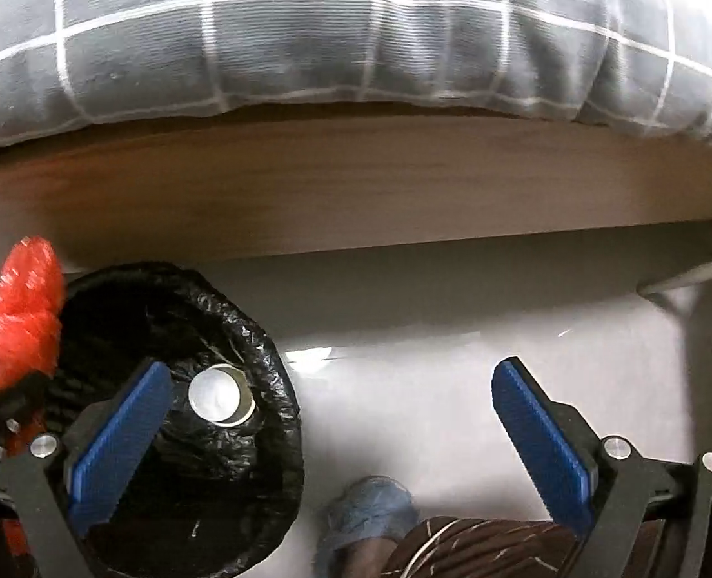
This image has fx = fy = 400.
By how much does the camera's distance to the spot at x=603, y=426 exceed its distance to the spot at x=34, y=113?
Answer: It's 47.1cm deeper.
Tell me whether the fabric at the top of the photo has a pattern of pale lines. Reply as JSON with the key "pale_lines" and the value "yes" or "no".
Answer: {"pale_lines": "yes"}
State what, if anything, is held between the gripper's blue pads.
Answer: Nothing; the gripper is open.
From the camera's point of view, is the bin at pixel x=275, y=363 or the spot at x=503, y=144 farther away?
Answer: It's the bin at pixel x=275, y=363.
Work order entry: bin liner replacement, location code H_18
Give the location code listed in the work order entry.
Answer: H_18
Can you estimate how far the spot at x=80, y=137 is from the bin at pixel x=275, y=363?
Answer: I'd say 20.4cm.
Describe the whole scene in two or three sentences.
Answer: A bin lined with a black bag stands on a pale, shiny floor beside a brown wooden panel, with grey checked fabric above it. A small white cylindrical item lies in the bin, and something shiny and red is at the left edge. Two gripper fingers with blue pads reach in from the bottom, where a person's foot in a blue-grey shoe and some dark striped fabric are also visible.
